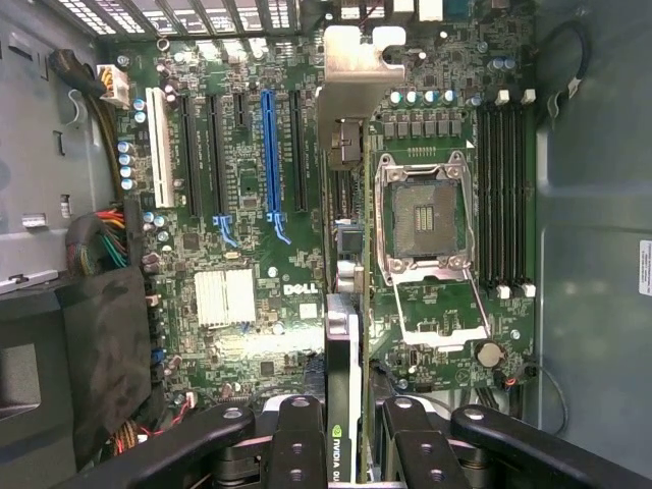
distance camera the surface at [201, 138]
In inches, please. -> 11.9 in
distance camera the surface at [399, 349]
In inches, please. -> 12.7 in
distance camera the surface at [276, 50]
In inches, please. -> 11.7 in
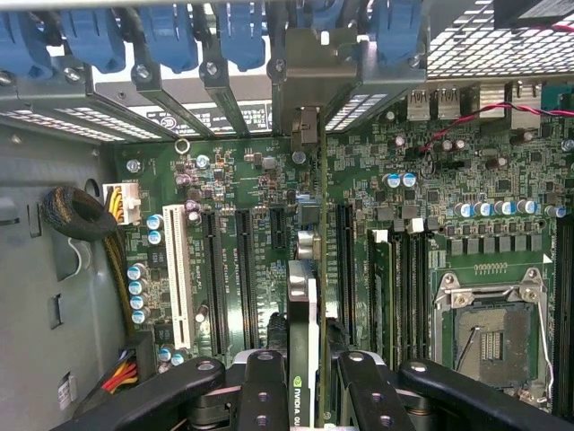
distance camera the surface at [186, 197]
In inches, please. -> 8.5 in
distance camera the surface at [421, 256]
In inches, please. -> 8.7 in
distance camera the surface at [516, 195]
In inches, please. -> 8.8 in
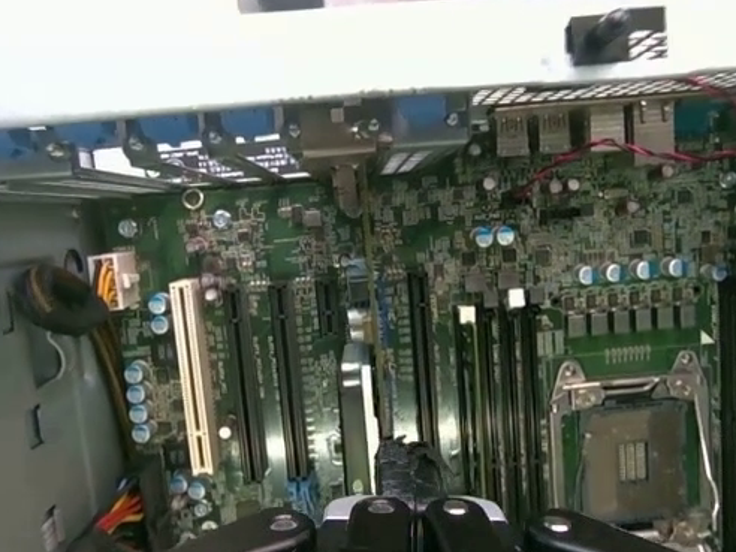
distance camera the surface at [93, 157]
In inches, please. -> 6.3 in
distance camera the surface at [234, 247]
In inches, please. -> 10.4 in
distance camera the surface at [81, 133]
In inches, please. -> 5.6 in
